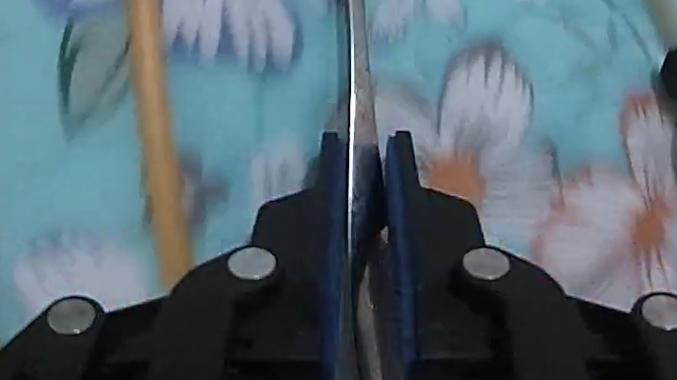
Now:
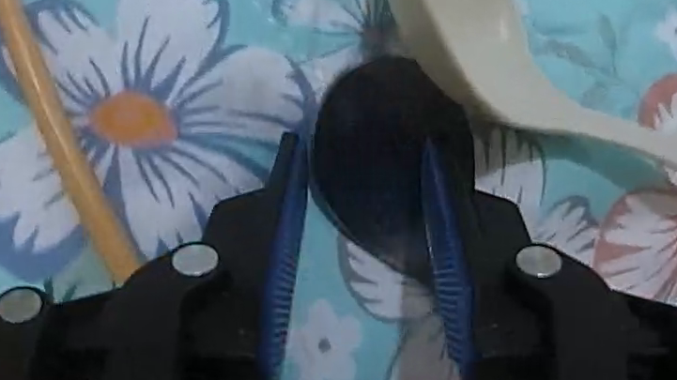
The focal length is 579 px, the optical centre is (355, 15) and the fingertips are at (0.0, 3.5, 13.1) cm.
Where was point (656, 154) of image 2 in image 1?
[626, 144]
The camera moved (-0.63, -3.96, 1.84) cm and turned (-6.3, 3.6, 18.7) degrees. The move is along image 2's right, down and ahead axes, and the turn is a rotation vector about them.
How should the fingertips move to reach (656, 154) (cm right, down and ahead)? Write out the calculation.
Match in image 1: (626, 144)
Lens distortion: too large to triangulate
Estimated depth ≈ 12.5 cm
Right of the camera ≈ 7.4 cm
Down from the camera ≈ 3.4 cm
From the fingertips = (right, down, depth) - fingertips = (7.4, 3.4, 12.5) - (0.0, 3.5, 13.1) = (7.4, -0.1, -0.6) cm
Between the fingers? no
